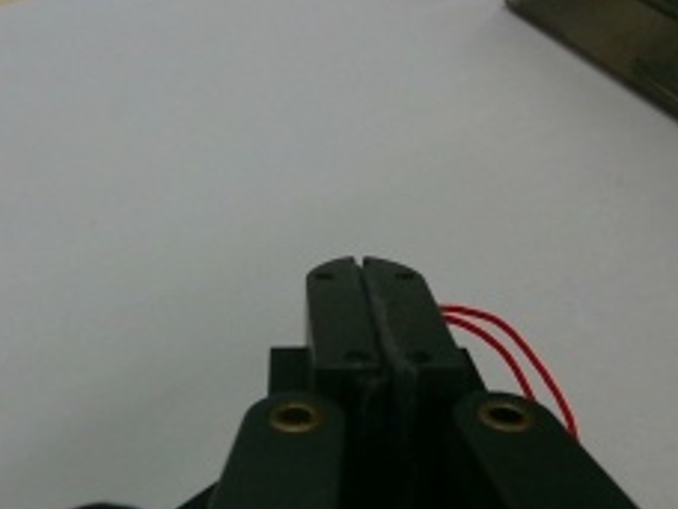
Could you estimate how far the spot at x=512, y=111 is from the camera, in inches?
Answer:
10.5 in
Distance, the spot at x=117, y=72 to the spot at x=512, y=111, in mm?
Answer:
165 mm
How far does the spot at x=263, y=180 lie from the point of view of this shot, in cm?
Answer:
23.4 cm
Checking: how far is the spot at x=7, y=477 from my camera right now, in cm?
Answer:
16.2 cm
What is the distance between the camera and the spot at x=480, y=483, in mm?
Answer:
65 mm
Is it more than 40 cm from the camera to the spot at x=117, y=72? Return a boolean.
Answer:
False
